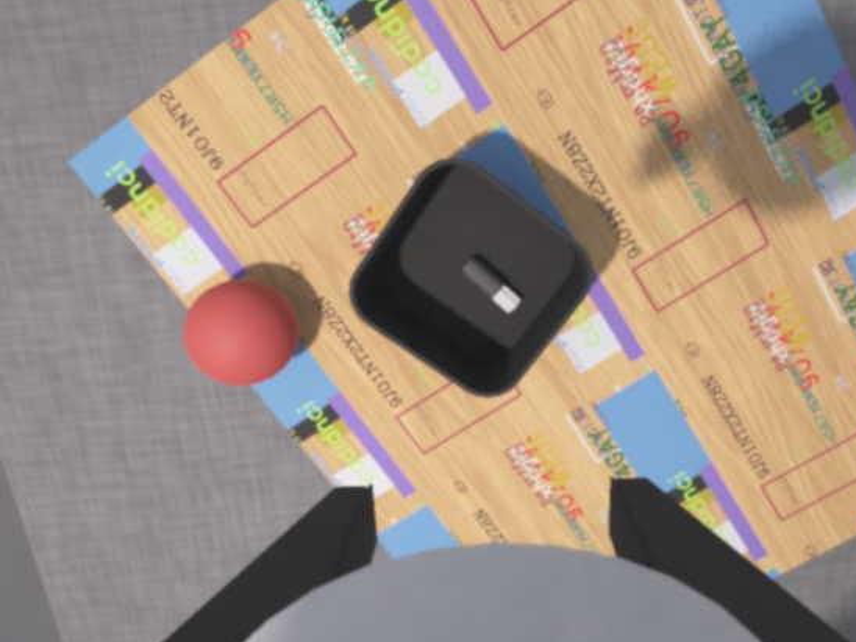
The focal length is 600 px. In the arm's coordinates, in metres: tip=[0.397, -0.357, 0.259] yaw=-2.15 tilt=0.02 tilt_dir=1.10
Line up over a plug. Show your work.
Plug: pixel (489, 283)
Where the gripper would land: (493, 276)
Error right in the image ≈ -0.002 m
Error up in the image ≈ -0.004 m
Image right, in the arm's axes = (cos(yaw), sin(yaw)) = (cos(-2.15), sin(-2.15)) = (-0.547, -0.837)
Image up, in the arm's axes = (-sin(yaw), cos(yaw)) = (0.837, -0.547)
Move = error right * image right + error up * image up = -0.002 * (-0.547, -0.837) + (-0.004) * (0.837, -0.547) = (-0.002, 0.004) m
New position = tip + move = (0.397, -0.357) + (-0.002, 0.004) = (0.395, -0.353) m
Length of the move = sqrt((-0.002)^2 + 0.004^2) = 0.004 m
Already lined up (within 0.02 m)? 0.004 < 0.02, so yes
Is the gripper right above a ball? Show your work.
Ball: pixel (241, 331)
Where the gripper would land: (493, 276)
Error right in the image ≈ -0.146 m
Error up in the image ≈ -0.019 m
Image right, in the arm's axes = (cos(yaw), sin(yaw)) = (cos(-2.15), sin(-2.15)) = (-0.547, -0.837)
Image up, in the arm's axes = (-sin(yaw), cos(yaw)) = (0.837, -0.547)
Move = error right * image right + error up * image up = -0.146 * (-0.547, -0.837) + (-0.019) * (0.837, -0.547) = (0.064, 0.133) m
New position = tip + move = (0.397, -0.357) + (0.064, 0.133) = (0.461, -0.224) m
Length of the move = sqrt(0.064^2 + 0.133^2) = 0.148 m
Lined up (within 0.02 m)? 0.148 >= 0.02, so no
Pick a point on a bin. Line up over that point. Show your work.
Bin: pixel (452, 306)
Where the gripper would land: (493, 276)
Error right in the image ≈ -0.028 m
Error up in the image ≈ -0.022 m
Image right, in the arm's axes = (cos(yaw), sin(yaw)) = (cos(-2.15), sin(-2.15)) = (-0.547, -0.837)
Image up, in the arm's axes = (-sin(yaw), cos(yaw)) = (0.837, -0.547)
Move = error right * image right + error up * image up = -0.028 * (-0.547, -0.837) + (-0.022) * (0.837, -0.547) = (-0.003, 0.035) m
New position = tip + move = (0.397, -0.357) + (-0.003, 0.035) = (0.394, -0.322) m
Length of the move = sqrt((-0.003)^2 + 0.035^2) = 0.035 m
Already lined up (within 0.02 m)? 0.035 >= 0.02, so no
